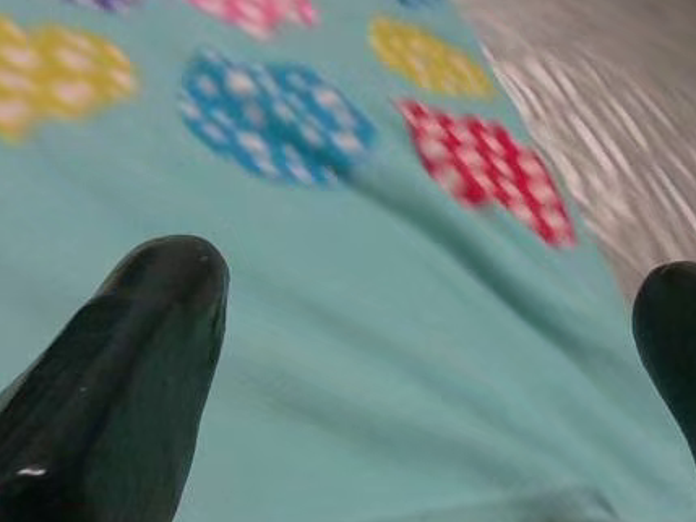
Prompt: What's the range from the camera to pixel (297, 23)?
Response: 22.5 in

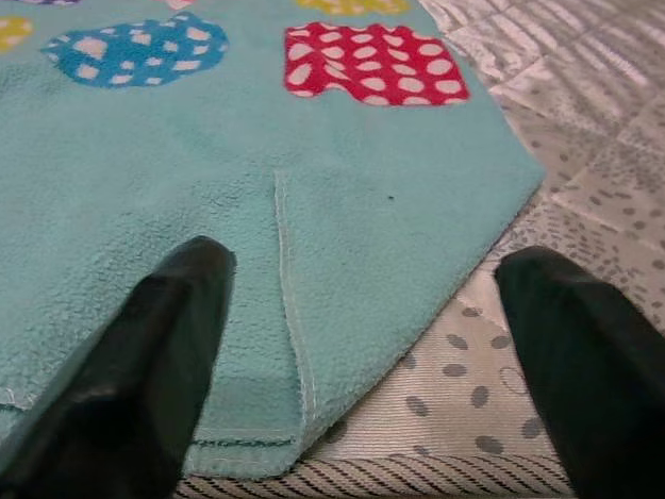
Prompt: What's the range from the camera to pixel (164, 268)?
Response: 3.2 in

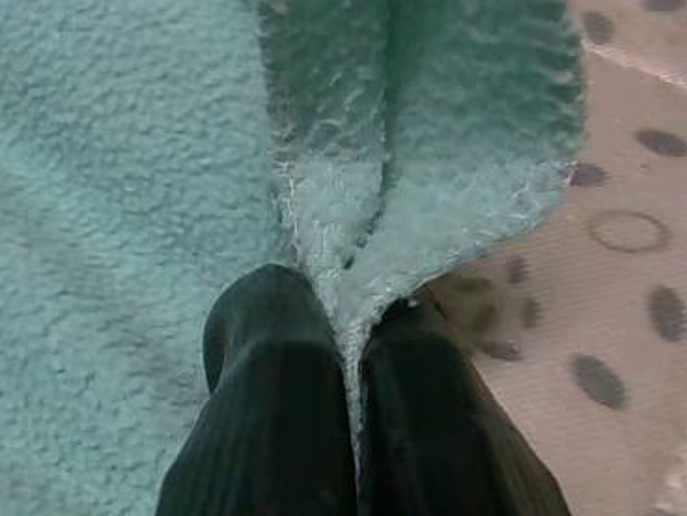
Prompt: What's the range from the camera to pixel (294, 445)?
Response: 2.4 in

